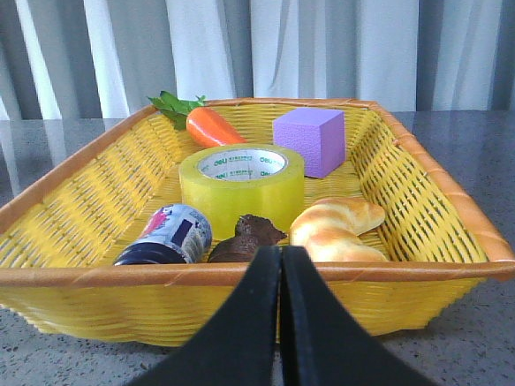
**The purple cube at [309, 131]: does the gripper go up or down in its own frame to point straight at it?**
down

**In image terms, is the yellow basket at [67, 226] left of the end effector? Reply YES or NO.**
YES

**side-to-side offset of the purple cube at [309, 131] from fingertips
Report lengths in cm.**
right: 2.5 centimeters

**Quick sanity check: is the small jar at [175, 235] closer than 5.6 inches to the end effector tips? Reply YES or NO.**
NO

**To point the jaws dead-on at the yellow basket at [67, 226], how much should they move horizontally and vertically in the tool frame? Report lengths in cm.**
left: 15.3 centimeters, then down: 7.3 centimeters

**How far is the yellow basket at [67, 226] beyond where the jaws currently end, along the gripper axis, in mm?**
176 millimeters

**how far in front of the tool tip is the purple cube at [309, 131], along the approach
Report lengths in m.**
0.341 meters

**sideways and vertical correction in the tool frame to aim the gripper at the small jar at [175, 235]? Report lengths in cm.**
left: 7.2 centimeters, then down: 6.7 centimeters

